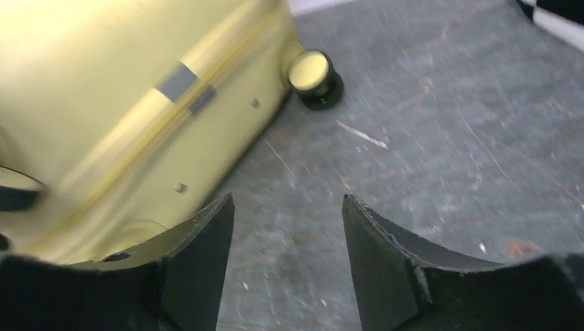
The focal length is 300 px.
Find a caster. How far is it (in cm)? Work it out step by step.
Position in the image: (315, 79)
Endpoints: (300, 54), (331, 107)
Span in pixels = √((331 - 300)² + (107 - 54)²) = 61 px
Real span ≈ 7.0 cm
Depth = focal length × real span / span in pixels = 300 × 7.0 / 61 = 34.4 cm
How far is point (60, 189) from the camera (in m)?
0.21
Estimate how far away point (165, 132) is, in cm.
24.9
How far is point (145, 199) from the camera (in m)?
0.25
